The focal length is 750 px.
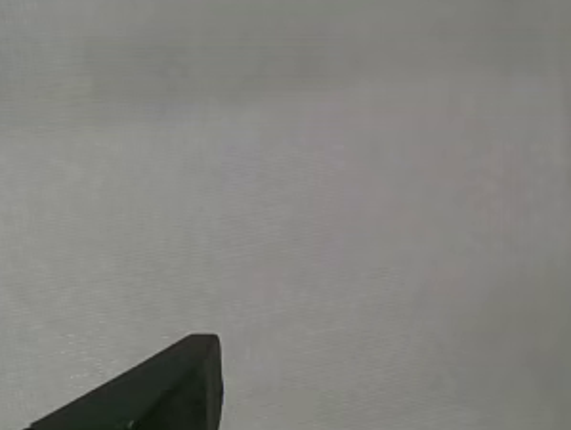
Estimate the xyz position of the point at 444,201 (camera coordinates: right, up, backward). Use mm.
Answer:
(48, 4, -224)

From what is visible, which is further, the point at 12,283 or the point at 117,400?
the point at 12,283

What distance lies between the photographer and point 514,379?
22.3 centimetres

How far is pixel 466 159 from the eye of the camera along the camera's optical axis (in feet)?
0.739

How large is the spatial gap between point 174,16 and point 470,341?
0.422 feet

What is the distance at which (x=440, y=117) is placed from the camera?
225 mm

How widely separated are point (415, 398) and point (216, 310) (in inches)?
2.52

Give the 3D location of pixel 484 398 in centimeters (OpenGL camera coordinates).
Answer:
(6.0, -5.6, -22.1)

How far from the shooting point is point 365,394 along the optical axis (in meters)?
0.217

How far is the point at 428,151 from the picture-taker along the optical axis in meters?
0.224

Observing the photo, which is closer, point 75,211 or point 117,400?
point 117,400

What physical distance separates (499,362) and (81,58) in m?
0.150

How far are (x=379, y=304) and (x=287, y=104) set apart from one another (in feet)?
0.212

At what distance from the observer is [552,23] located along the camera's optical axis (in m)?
0.231

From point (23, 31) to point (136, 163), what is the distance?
1.84 inches

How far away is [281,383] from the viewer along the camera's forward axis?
0.215 meters

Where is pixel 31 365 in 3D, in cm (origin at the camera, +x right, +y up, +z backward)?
(-6.8, -4.1, -20.9)

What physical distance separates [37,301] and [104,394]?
0.443 ft

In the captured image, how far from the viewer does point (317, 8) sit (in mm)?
223

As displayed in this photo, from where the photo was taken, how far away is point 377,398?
21.8 cm

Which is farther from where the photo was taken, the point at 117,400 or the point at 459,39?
the point at 459,39
